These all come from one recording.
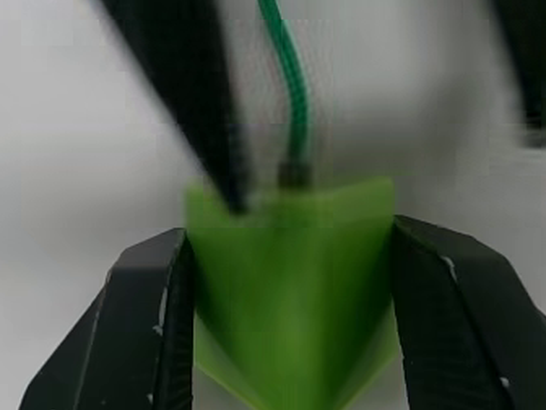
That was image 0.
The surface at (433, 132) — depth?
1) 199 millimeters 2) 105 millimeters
2)

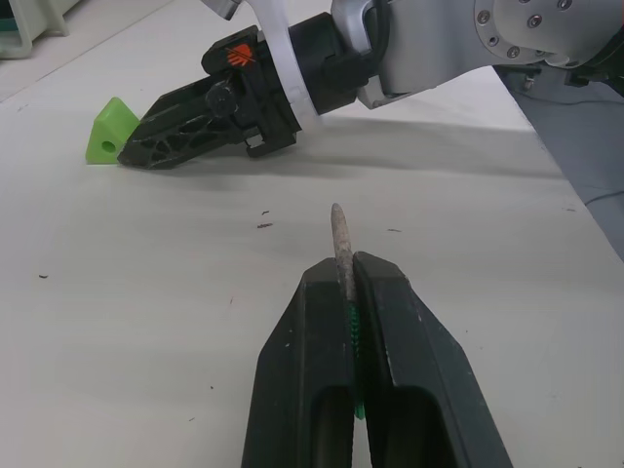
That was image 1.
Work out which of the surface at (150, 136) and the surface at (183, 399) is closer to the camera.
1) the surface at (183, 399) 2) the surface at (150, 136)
1)

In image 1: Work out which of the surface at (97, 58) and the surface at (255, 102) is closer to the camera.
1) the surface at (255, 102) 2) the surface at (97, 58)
1)

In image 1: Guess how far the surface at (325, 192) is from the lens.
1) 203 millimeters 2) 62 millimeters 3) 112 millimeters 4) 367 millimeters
1)

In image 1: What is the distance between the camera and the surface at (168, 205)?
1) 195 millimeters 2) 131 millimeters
1)

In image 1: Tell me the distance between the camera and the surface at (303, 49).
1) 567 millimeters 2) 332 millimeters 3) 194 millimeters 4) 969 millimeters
3)

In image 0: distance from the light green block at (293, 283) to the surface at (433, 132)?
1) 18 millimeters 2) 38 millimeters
2)

